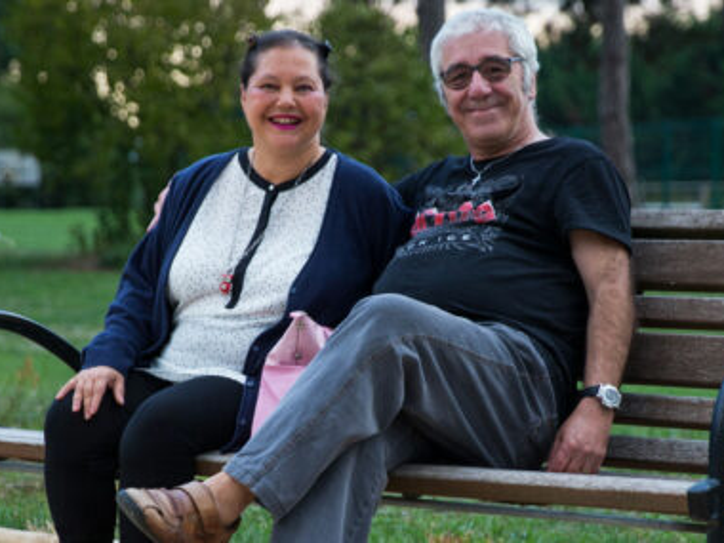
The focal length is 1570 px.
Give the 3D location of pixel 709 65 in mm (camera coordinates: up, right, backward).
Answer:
(5710, 9649, -43536)

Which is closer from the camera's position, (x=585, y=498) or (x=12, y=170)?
(x=585, y=498)

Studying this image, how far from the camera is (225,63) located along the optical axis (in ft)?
59.0

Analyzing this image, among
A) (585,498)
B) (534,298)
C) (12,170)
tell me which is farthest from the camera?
(12,170)

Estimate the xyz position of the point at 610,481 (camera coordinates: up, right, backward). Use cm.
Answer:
(-38, 45, -282)

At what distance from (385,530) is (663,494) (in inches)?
75.3

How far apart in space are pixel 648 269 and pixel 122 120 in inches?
600

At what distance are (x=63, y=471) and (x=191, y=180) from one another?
2.65 feet

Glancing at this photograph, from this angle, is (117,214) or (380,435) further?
(117,214)

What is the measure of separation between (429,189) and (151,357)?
75 centimetres

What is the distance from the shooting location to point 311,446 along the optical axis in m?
2.83

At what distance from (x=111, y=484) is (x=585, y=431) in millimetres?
1003

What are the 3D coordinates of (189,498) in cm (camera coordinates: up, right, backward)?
(-41, -31, -287)

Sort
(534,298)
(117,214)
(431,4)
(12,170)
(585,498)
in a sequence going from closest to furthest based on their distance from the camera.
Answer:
(585,498) → (534,298) → (431,4) → (117,214) → (12,170)

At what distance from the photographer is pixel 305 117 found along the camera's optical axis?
11.6 ft

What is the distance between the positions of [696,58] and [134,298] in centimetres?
4113

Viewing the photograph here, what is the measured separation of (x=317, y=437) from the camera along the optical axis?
2.84 m

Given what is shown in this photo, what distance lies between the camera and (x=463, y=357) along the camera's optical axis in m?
3.01

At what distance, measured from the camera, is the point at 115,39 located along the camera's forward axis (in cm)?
1786

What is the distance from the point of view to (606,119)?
16469mm

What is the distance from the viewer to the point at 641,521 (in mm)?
2878

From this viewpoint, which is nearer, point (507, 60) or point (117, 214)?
point (507, 60)

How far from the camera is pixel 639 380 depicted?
357cm
